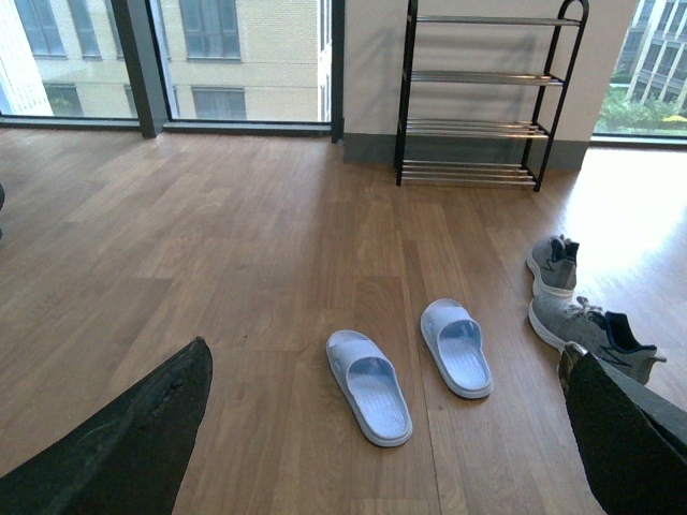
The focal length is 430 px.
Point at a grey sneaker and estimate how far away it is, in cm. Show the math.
Position in the image: (552, 260)
Opposite edges: (549, 293), (553, 236)
Apparent size = sqrt((553 - 549)**2 + (293 - 236)**2) = 57 px
Physical size ~ 12.6 cm
Depth = focal length * physical size / apparent size = 430 * 12.6 / 57 = 95.1 cm
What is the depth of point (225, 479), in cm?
58.9
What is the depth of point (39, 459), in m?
0.06
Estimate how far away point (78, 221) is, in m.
1.22
